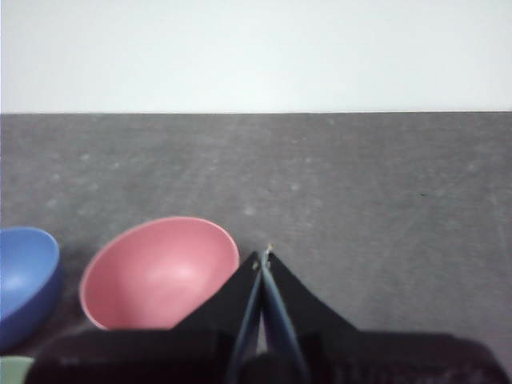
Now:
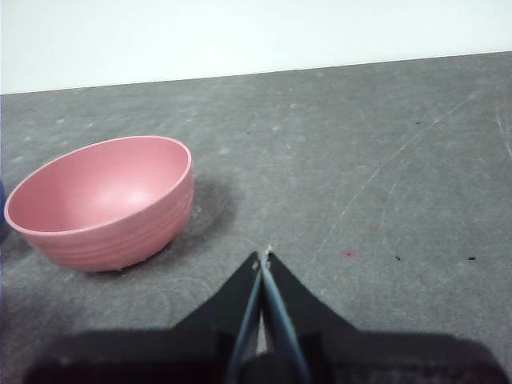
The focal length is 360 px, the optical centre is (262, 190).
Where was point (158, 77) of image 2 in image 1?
[176, 109]
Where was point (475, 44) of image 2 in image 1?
[475, 102]
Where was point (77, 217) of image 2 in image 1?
[130, 289]
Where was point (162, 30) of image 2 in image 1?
[183, 68]
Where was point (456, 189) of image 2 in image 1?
[456, 277]
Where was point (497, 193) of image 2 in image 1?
[490, 284]
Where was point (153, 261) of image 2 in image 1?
hidden
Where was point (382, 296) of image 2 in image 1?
out of view
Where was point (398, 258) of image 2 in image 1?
hidden
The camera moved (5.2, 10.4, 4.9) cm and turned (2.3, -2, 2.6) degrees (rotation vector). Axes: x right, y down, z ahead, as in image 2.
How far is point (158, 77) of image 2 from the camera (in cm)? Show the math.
Same point in image 1: (176, 109)
Lens distortion: small
Without the rotation = (176, 109) rotated by (-2.3, 2, -2.6) degrees = (187, 128)
Parallax in y = 128 − 77 = 51 px
Pixels from centre = 128 − 190 = -62 px
Depth = (focal length × move down − pixels from centre × move ahead) / parallax = (360 × 10.4 − (-62) × 4.9) / 51 = (3744 − (-303.8)) / 51 = 4047.8 / 51 = 79.4 cm
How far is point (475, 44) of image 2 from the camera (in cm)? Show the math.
Same point in image 1: (475, 102)
Lens distortion: small
Without the rotation = (475, 102) rotated by (-2.3, 2, -2.6) degrees = (486, 106)
Parallax in y = 106 − 44 = 62 px
Pixels from centre = 106 − 190 = -84 px
Depth = (focal length × move down − pixels from centre × move ahead) / parallax = (360 × 10.4 − (-84) × 4.9) / 62 = (3744 − (-411.6)) / 62 = 4155.6 / 62 = 67.0 cm
